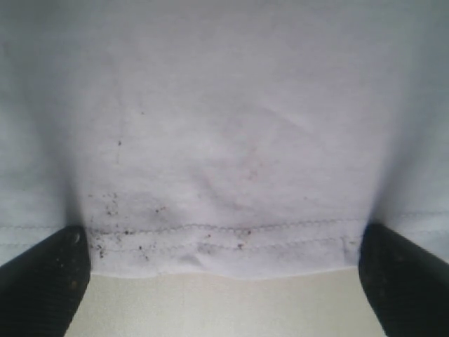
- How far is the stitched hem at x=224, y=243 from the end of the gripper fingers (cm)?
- 0.4 cm
